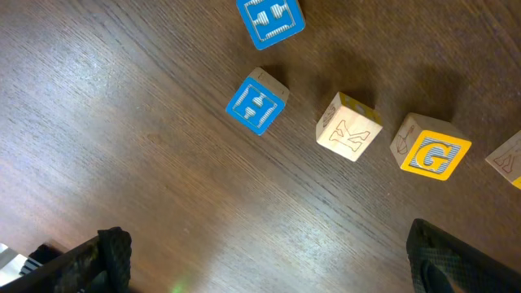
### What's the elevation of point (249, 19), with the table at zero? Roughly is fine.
26 millimeters

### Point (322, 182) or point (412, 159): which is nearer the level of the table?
point (322, 182)

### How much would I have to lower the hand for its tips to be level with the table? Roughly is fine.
126 millimeters

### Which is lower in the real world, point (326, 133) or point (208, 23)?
point (208, 23)

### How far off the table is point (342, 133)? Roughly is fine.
30 millimeters

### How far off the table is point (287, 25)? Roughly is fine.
19 millimeters

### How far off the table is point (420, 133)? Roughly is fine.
30 millimeters

